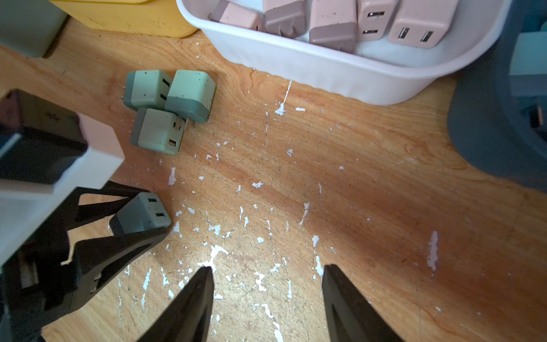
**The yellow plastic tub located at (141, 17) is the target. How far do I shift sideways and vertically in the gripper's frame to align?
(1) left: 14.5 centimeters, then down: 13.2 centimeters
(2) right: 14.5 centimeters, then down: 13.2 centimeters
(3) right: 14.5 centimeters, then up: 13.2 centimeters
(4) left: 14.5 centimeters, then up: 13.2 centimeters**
(4) left: 14.5 centimeters, then up: 13.2 centimeters

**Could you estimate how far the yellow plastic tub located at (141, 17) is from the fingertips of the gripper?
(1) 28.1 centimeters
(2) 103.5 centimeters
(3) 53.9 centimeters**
(1) 28.1 centimeters

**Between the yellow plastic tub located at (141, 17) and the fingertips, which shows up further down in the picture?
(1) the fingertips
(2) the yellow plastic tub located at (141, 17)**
(1) the fingertips

